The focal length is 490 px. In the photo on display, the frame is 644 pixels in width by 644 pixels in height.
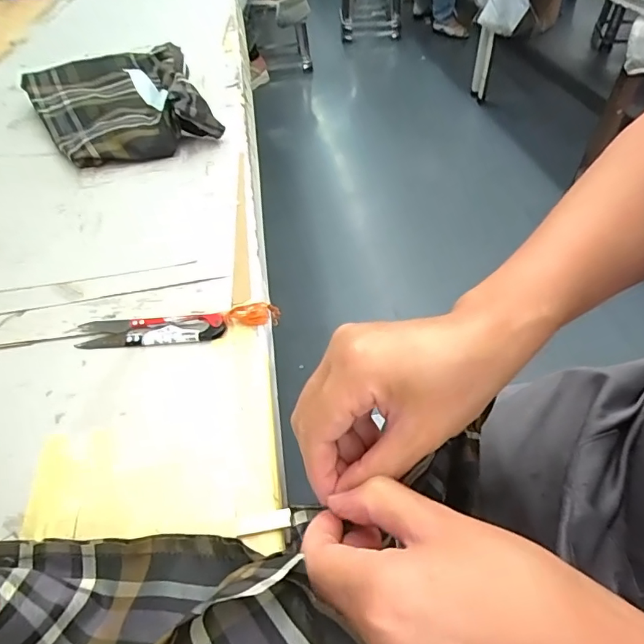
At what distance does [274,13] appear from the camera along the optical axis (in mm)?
2391

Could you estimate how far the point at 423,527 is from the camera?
7.77 inches

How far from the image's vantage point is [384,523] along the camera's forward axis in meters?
0.210

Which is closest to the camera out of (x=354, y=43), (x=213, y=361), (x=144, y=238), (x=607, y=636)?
(x=607, y=636)

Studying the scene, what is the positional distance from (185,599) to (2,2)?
122.2 centimetres

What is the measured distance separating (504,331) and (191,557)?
0.591 ft

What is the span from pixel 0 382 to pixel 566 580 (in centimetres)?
34.3

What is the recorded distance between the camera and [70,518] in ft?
0.837

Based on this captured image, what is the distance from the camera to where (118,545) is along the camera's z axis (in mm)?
228

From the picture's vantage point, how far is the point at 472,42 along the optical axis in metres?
2.437

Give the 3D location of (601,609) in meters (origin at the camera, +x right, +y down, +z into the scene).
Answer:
(0.098, 0.101, 0.172)

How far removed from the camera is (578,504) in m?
0.371

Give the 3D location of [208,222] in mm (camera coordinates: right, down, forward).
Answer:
(-100, -88, 433)

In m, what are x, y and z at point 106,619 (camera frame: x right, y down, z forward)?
(-0.095, 0.131, 0.216)

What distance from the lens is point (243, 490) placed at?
0.264 m

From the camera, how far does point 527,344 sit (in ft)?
0.780

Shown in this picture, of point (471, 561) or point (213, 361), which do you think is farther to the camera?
point (213, 361)

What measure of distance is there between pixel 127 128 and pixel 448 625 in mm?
533

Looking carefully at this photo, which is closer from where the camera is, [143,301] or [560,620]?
[560,620]

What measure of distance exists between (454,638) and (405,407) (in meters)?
0.091

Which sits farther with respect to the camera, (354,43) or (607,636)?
(354,43)

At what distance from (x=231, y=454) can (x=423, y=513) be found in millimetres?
124

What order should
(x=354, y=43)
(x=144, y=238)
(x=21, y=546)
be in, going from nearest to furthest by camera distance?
(x=21, y=546) → (x=144, y=238) → (x=354, y=43)
